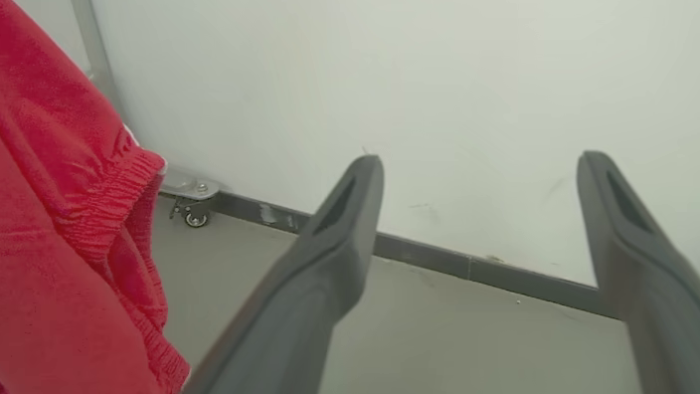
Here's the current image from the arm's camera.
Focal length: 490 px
**Need to know the nearer one: pixel (616, 237) or pixel (452, 84). Return JSON.**
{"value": "pixel (616, 237)"}

**How far off is pixel (154, 364) from whoever took this picture? (Unit: centimetres) Return JSON.**
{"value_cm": 29.8}

**What depth would a depth sensor at the camera report for pixel (261, 75)? (Unit: centimetres) Return JSON.**
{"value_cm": 76.4}

**What depth does the camera see pixel (564, 377) at? (Unit: centimetres) Return JSON.**
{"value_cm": 59.9}

**Could you estimate how far pixel (610, 361) is from the camera? (Unit: centimetres) Return JSON.**
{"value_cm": 60.8}

**How far off is pixel (530, 393) from whoever took this picture? (Unit: centimetres) Return JSON.**
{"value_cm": 59.0}

**Pixel (452, 84) from pixel (530, 393), distance? (Unit: centimetres) Return JSON.**
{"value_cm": 40.5}

